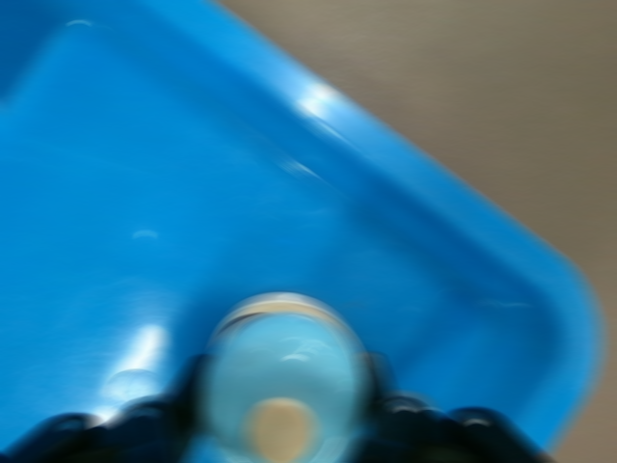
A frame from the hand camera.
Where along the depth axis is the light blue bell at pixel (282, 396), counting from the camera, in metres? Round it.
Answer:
Around 0.12 metres
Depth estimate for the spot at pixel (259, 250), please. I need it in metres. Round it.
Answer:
Around 0.16 metres
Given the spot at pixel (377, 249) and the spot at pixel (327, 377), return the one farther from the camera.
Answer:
The spot at pixel (377, 249)
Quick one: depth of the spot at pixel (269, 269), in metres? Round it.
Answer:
Around 0.16 metres
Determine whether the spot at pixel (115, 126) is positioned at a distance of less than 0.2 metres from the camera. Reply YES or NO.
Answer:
YES
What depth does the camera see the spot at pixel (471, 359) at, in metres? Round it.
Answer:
Around 0.16 metres
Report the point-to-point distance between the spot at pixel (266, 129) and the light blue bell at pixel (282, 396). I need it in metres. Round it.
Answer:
Around 0.10 metres
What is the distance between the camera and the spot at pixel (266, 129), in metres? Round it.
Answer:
Around 0.15 metres
